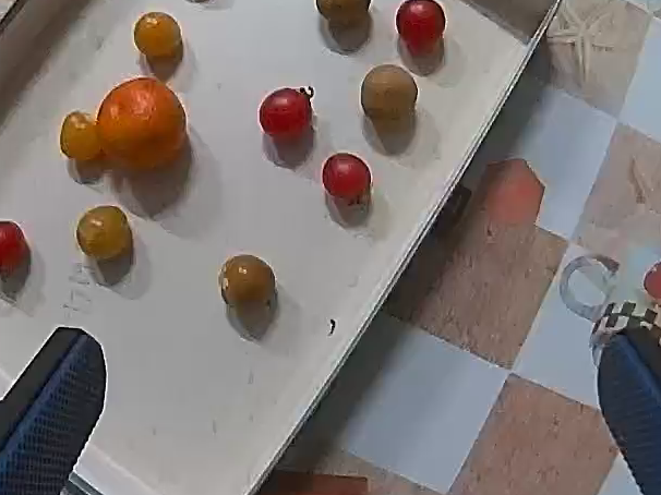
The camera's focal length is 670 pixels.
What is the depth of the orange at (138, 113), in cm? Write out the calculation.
Actual size ≈ 3.8 cm
Opposite edges: (130, 79), (152, 167)
Size in pixels = √((152 − 130)² + (167 − 79)²) = 91 px
Depth = focal length × actual size / size in pixels = 670 × 3.8 / 91 = 28.0 cm
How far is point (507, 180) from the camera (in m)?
0.295
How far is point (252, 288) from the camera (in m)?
0.260
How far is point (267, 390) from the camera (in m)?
0.269
